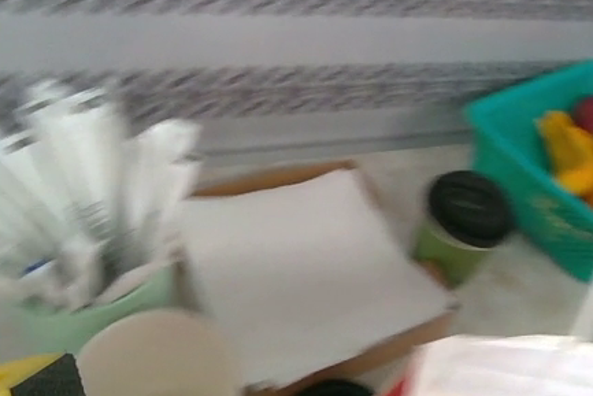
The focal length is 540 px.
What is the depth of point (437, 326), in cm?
48.9
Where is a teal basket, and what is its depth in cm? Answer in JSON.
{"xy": [553, 218], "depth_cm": 60.0}
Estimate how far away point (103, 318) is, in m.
0.312
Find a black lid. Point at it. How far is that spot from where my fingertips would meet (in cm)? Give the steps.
Where the fingertips would meet: pixel (347, 386), depth ≈ 9.4 cm
Black lid: pixel (469, 206), depth ≈ 48.7 cm
Forward = object depth - fingertip depth = 48.7 - 9.4 = 39.3 cm
Right of the fingertips ≈ 11.3 cm
Down from the fingertips ≈ -1.9 cm
Straight-line distance = √(forward² + right² + down²) = √(39.3² + 11.3² + (-1.9)²) = 40.9 cm
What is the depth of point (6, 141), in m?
0.303
